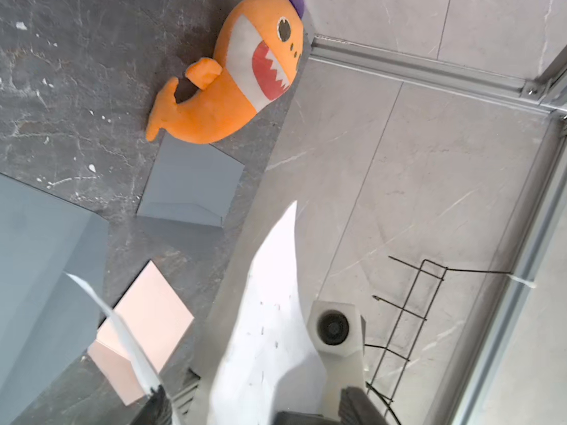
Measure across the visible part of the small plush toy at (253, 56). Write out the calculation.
Actual size ≈ 21.6 cm
Edge pixels: (178, 138), (303, 2)
Size in the image = √((303 − 178)² + (138 − 2)²) = 185 px
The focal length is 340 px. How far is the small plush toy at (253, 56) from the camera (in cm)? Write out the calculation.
Distance from the camera = focal length × actual size / size in the image = 340 × 21.6 / 185 = 39.7 cm
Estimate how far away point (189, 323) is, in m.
0.628
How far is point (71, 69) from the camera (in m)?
0.279
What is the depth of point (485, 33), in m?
0.519
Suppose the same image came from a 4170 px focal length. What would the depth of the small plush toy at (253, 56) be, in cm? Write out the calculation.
Distance from the camera = focal length × actual size / size in the image = 4170 × 21.6 / 185 = 486.9 cm
